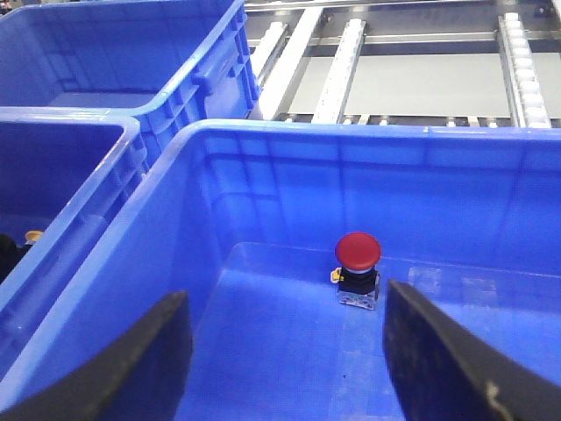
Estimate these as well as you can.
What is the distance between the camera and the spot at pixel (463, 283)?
402 mm
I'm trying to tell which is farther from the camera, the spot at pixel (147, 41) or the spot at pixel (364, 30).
the spot at pixel (364, 30)
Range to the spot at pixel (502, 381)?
70 mm
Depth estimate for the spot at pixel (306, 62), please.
847 mm
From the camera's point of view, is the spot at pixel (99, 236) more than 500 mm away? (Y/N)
N
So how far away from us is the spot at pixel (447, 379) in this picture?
78 mm
